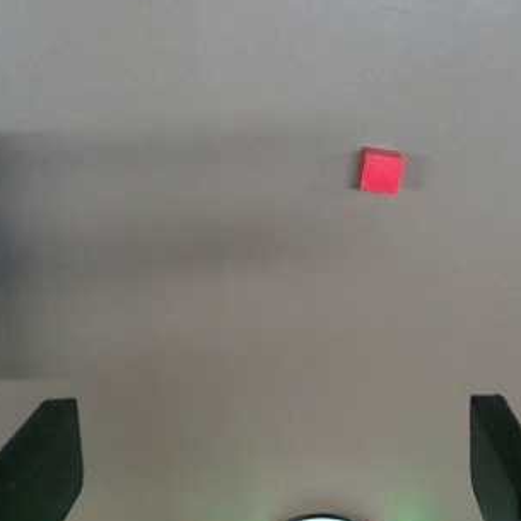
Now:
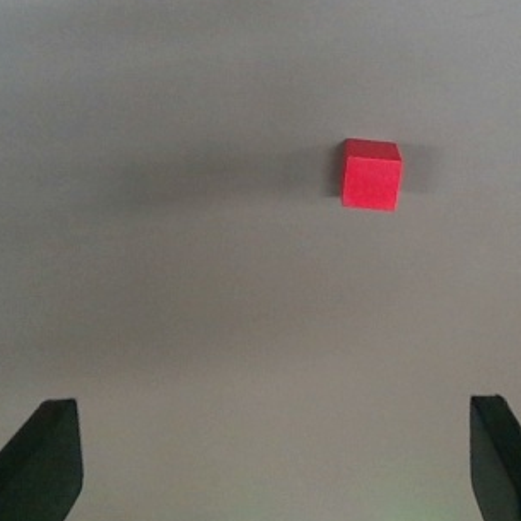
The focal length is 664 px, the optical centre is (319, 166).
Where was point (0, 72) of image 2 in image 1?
[131, 88]
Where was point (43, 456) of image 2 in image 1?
on the gripper
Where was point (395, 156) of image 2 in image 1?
[397, 157]
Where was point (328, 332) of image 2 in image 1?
[343, 296]
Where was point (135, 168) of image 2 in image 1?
[215, 161]
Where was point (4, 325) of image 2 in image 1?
[101, 278]
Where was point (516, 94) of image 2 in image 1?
[482, 122]
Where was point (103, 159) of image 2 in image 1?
[193, 153]
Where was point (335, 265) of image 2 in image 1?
[351, 242]
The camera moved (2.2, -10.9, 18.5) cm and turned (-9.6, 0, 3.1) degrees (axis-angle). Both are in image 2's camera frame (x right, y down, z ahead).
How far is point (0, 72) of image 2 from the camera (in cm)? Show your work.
Same point in image 1: (131, 88)
Lens distortion: small
Corrected for the turn = (131, 88) rotated by (9.6, 0, -3.1) degrees = (118, -17)
Parallax in x = 118 - 0 = 118 px
Pixels from centre = 118 - 319 = -201 px
Depth = (focal length × move right - pixels from centre × move ahead) / parallax = (664 × 2.2 - (-201) × 18.5) / 118 = (1460.8 - (-3718.5)) / 118 = 5179.3 / 118 = 43.9 cm
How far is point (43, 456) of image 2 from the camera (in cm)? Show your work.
Same point in image 1: it moves with the camera, so can't triangulate
Estimated depth ≈ 12.9 cm
